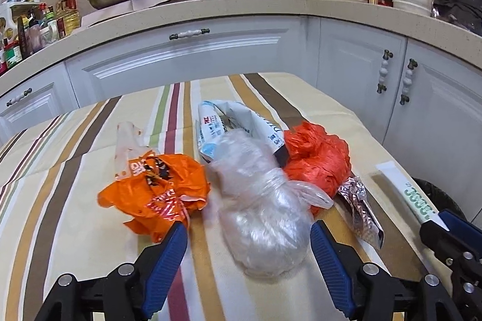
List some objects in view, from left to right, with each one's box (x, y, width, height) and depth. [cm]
1. orange plastic bag: [98, 152, 112, 90]; 13.0 cm
2. clear plastic bag: [114, 122, 45, 58]; 18.7 cm
3. white blue plastic package: [196, 100, 31, 62]; 20.4 cm
4. clear plastic bag: [211, 129, 122, 148]; 11.5 cm
5. orange plastic bag: [283, 121, 68, 77]; 14.7 cm
6. silver foil wrapper: [338, 175, 46, 75]; 12.6 cm

